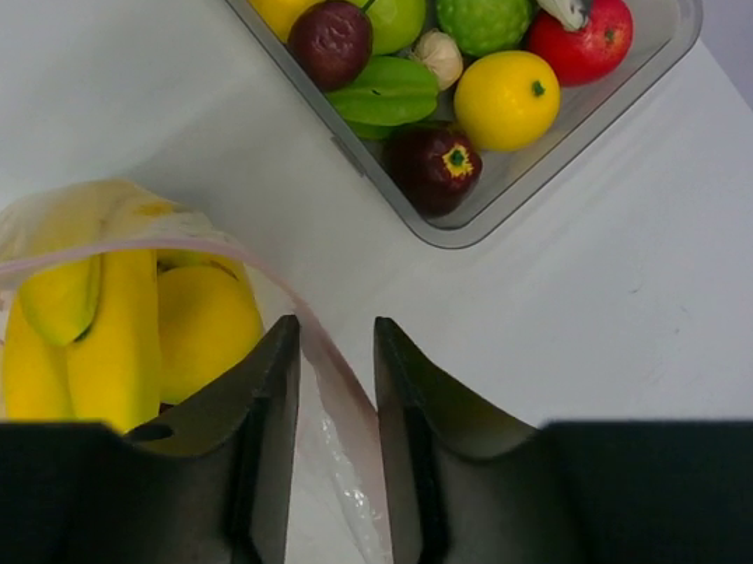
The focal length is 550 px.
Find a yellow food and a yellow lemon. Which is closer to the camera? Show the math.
Yellow food: at (116, 360), depth ≈ 20.8 cm
Yellow lemon: at (508, 91), depth ≈ 41.5 cm
Compare the depths: 20.8 < 41.5
Closer to the camera: yellow food
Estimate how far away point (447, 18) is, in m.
0.44
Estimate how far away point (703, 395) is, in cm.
53.2
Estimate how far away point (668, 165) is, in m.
0.53
